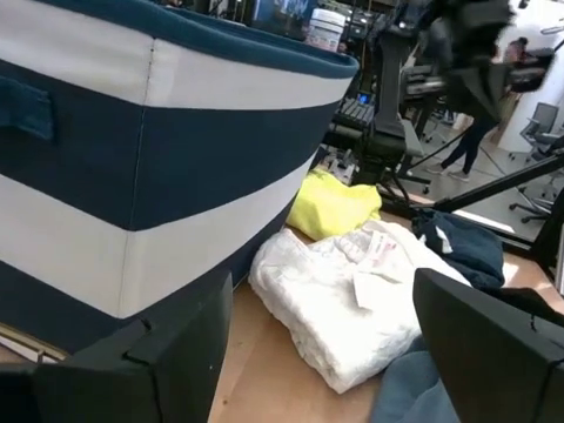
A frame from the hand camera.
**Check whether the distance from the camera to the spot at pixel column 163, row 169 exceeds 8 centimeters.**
Yes

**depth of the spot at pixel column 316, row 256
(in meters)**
0.396

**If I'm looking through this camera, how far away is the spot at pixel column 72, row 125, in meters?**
0.171

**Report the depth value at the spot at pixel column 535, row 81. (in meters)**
0.488

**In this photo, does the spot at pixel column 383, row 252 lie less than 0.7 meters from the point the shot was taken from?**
Yes

